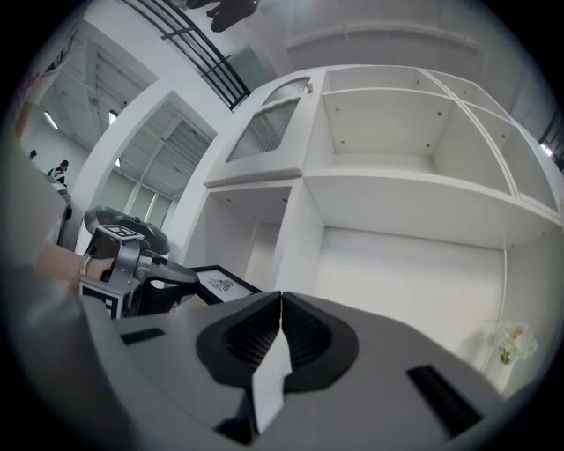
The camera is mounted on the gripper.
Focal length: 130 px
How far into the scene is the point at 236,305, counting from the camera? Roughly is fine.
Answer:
3 inches.
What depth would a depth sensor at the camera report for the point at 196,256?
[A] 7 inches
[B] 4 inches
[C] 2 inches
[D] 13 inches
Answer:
[D] 13 inches
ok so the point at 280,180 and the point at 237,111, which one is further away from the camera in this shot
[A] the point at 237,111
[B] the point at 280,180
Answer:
[A] the point at 237,111
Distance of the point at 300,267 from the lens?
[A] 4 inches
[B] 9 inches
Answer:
[B] 9 inches
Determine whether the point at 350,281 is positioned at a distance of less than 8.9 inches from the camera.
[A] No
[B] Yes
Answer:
[A] No
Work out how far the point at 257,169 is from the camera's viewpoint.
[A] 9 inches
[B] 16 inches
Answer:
[A] 9 inches
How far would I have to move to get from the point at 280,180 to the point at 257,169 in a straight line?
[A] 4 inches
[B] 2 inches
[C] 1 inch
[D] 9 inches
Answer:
[B] 2 inches
